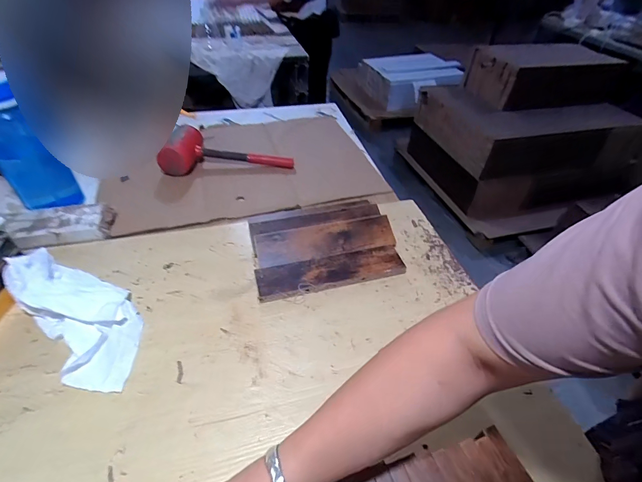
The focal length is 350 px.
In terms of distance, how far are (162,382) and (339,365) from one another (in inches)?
9.13

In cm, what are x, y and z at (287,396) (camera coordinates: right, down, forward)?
(-4.3, 19.8, 44.0)

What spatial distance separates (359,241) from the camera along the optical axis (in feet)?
2.057

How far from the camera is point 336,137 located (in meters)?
1.182

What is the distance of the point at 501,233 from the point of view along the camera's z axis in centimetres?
200.5

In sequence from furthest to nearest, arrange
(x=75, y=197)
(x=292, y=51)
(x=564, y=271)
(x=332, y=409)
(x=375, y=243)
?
(x=292, y=51)
(x=75, y=197)
(x=375, y=243)
(x=332, y=409)
(x=564, y=271)

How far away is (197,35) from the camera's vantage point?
78.93 inches

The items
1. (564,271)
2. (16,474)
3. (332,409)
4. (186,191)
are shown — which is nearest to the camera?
(564,271)

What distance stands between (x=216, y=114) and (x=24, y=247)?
72.5 cm

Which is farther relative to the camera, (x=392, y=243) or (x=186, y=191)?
(x=186, y=191)

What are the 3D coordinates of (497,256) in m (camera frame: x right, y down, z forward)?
(1.017, 0.087, 1.996)

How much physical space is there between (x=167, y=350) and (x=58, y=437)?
142mm

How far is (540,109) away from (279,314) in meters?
2.375

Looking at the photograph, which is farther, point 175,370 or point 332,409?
point 175,370

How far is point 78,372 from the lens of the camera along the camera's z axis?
1.473 ft

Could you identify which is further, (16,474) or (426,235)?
(426,235)

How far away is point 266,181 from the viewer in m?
0.892

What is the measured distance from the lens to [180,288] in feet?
1.867

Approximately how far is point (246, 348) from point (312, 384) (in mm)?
108

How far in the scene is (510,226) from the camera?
2033 millimetres

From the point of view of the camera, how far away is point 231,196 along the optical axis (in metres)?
0.906

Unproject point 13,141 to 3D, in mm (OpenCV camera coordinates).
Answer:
(-577, -187, 648)

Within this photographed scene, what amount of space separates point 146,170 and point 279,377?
628mm
